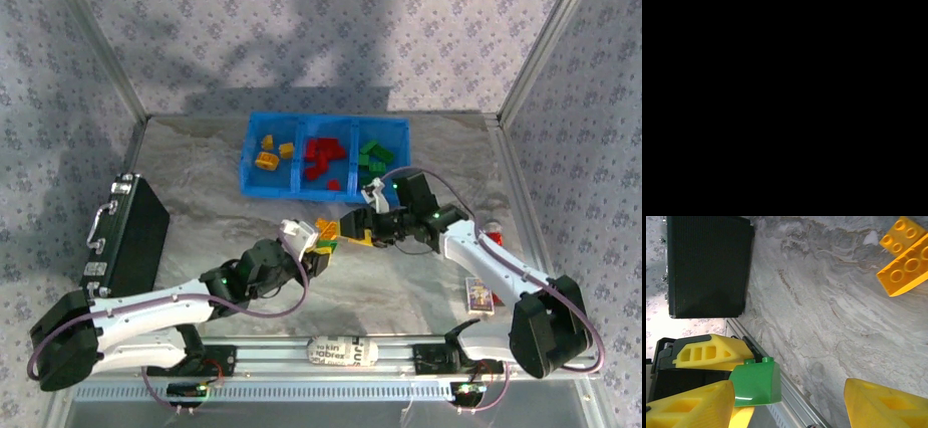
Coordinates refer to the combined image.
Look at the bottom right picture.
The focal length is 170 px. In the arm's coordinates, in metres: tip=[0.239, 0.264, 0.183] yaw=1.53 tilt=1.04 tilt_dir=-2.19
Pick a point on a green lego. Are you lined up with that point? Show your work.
Green lego: pixel (756, 383)
Where the gripper would land if it went straight down: (913, 356)
Error right in the picture ≈ -0.028 m
Error up in the picture ≈ -0.003 m
Picture right, in the arm's axes = (cos(yaw), sin(yaw)) = (cos(1.53), sin(1.53)) = (0.041, 0.999)
Picture up, in the arm's axes = (-sin(yaw), cos(yaw)) = (-0.999, 0.041)
Move = error right · picture right + error up · picture up = -0.028 · (0.041, 0.999) + (-0.003) · (-0.999, 0.041) = (0.002, -0.028) m
Goal = tip + move = (0.239, 0.264) + (0.002, -0.028) = (0.241, 0.236) m
Length of the move = √(0.002² + (-0.028)²) = 0.028 m
Lined up (within 0.02 m)? 0.028 ≥ 0.02, so no
